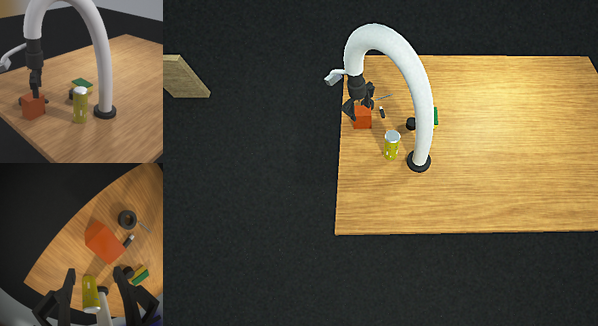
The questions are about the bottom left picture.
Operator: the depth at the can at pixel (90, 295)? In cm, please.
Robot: approximately 20.6cm
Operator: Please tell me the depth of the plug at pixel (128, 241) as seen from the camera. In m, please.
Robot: approximately 0.221m
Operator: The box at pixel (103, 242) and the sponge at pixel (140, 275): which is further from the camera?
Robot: the sponge
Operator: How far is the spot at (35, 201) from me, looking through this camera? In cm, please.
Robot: approximately 89.1cm
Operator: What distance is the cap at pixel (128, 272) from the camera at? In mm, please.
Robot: approximately 253mm
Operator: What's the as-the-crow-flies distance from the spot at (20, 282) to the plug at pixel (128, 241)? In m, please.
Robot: approximately 2.492m
